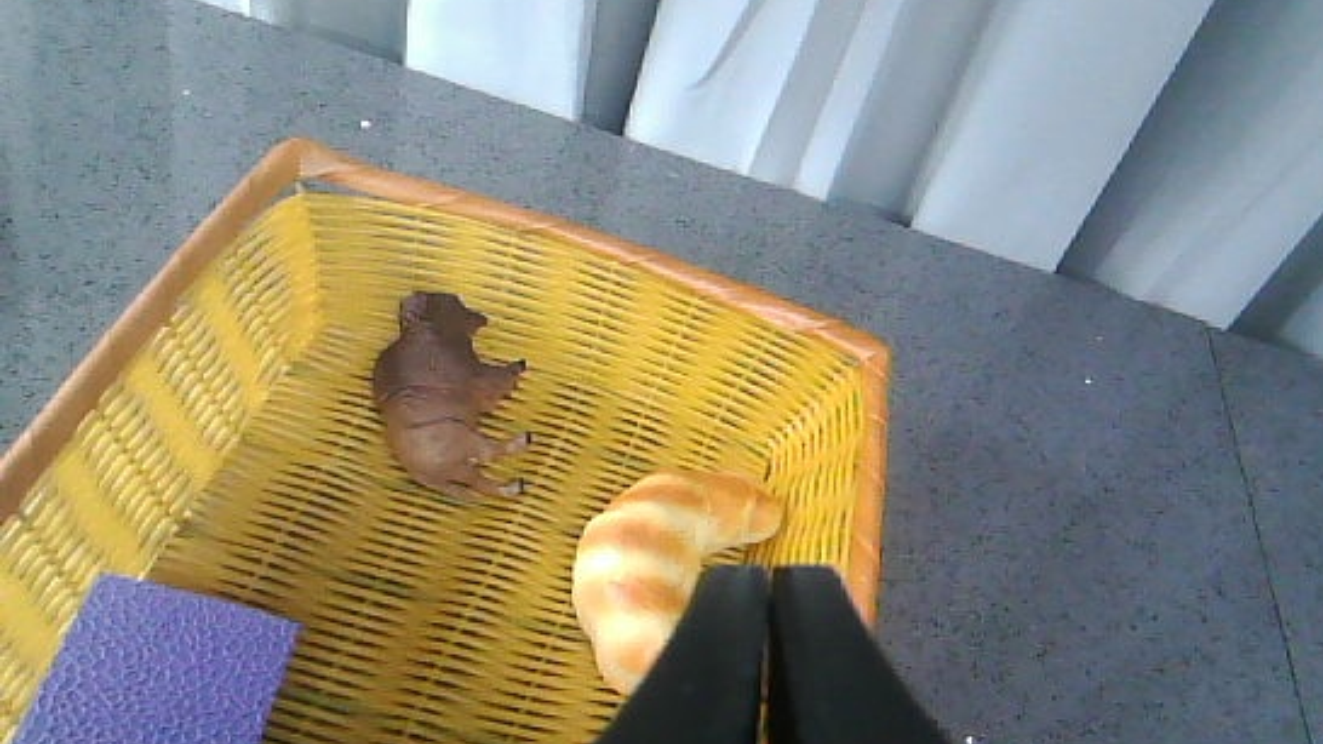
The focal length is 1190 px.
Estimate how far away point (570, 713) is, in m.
0.449
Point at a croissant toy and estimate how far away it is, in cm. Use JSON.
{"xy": [643, 546], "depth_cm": 46.0}
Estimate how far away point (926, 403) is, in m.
0.632
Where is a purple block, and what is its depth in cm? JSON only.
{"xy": [141, 728], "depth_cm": 33.8}
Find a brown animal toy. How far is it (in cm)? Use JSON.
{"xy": [432, 388], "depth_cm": 49.2}
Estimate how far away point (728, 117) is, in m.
0.693
